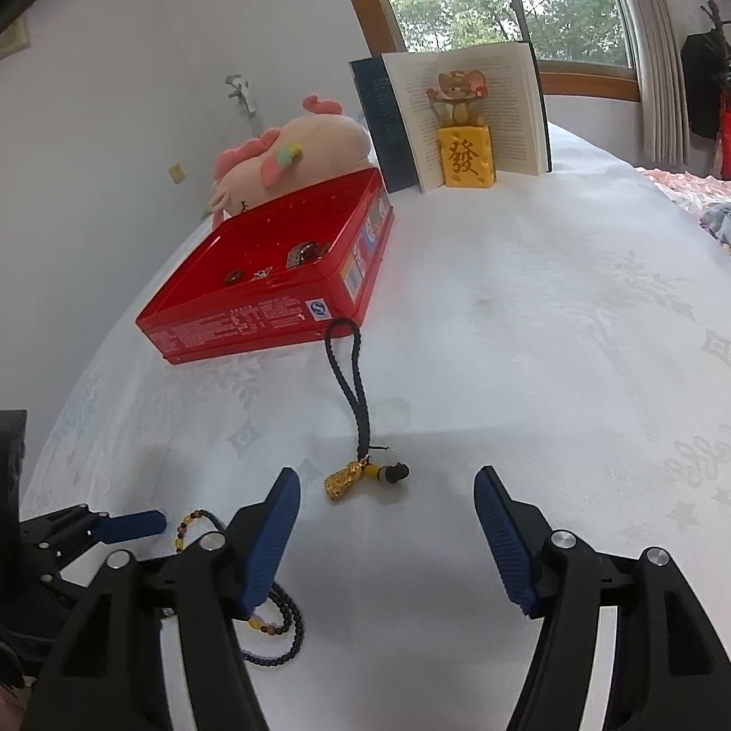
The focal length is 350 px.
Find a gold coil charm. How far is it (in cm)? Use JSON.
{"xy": [341, 481], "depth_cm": 18.3}
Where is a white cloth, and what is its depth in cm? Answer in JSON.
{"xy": [556, 328], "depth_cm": 21.0}
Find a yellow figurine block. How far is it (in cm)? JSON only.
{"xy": [466, 153], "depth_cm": 37.6}
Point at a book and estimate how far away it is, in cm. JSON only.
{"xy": [394, 135], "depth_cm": 39.3}
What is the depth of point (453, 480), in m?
0.169
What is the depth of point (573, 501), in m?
0.141
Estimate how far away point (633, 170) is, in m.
0.345
